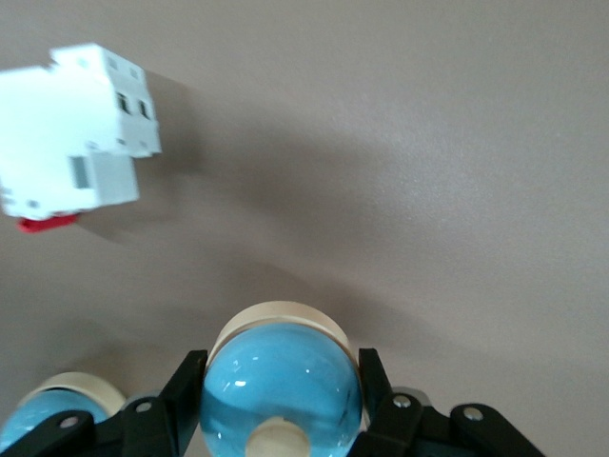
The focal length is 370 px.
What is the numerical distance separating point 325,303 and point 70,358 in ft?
0.508

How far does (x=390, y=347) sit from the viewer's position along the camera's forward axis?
199 millimetres

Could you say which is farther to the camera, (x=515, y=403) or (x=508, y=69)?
(x=515, y=403)

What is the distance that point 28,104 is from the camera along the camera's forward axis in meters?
0.155

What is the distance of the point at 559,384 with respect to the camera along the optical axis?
0.644 ft

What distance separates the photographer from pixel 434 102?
0.177m

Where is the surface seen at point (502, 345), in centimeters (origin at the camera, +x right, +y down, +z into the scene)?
(10.5, 6.1, 19.5)

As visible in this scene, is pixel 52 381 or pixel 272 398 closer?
pixel 272 398

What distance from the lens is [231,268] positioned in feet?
0.652

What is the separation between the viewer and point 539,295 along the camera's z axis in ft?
0.620

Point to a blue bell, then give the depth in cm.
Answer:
[282,390], 11.6 cm

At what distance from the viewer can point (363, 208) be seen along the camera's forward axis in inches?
7.41

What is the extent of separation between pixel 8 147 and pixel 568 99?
255 mm

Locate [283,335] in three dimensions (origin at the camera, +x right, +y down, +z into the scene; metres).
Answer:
(-0.008, 0.036, 0.127)

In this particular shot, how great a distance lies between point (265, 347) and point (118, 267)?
122mm

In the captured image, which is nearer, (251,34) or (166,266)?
(251,34)

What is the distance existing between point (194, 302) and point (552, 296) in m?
0.190

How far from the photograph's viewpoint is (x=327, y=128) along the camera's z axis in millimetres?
183
